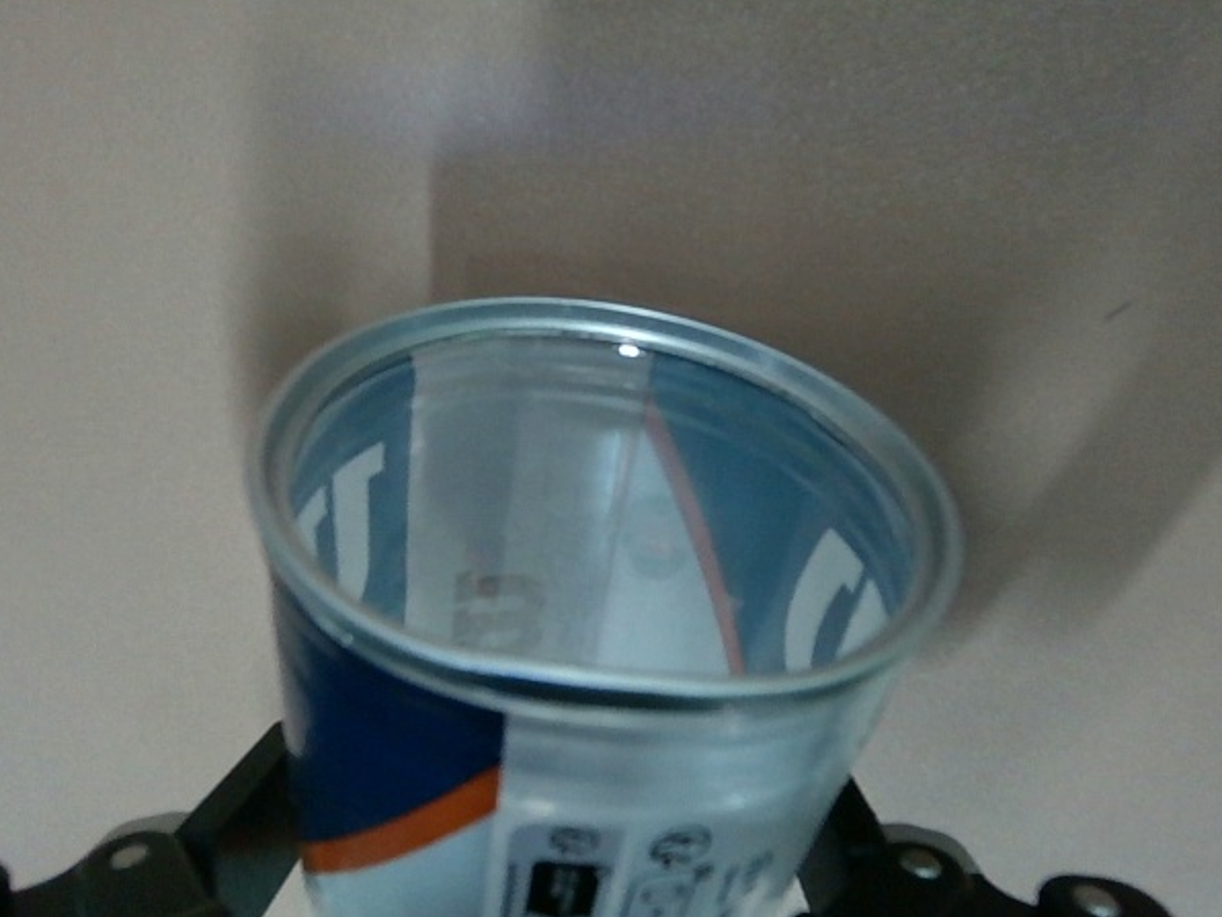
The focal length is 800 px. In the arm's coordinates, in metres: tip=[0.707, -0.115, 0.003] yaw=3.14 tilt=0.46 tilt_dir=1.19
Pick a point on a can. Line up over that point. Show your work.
Can: pixel (612, 571)
Where the gripper would land: (561, 744)
Offset right in the picture ≈ 0.013 m
Offset up in the picture ≈ 0.054 m
Picture right, in the arm's axes = (cos(yaw), sin(yaw)) = (cos(3.14), sin(3.14)) = (-1.000, 0.002)
Picture up, in the arm's axes = (-sin(yaw), cos(yaw)) = (-0.002, -1.000)
Move = offset right × picture right + offset up × picture up = 0.013 × (-1.000, 0.002) + 0.054 × (-0.002, -1.000) = (-0.013, -0.054) m
Target = tip + move = (0.707, -0.115) + (-0.013, -0.054) = (0.694, -0.169) m
Length of the move = √((-0.013)² + (-0.054)²) = 0.056 m
Lined up already (within 0.02 m)? 0.056 ≥ 0.02, so no
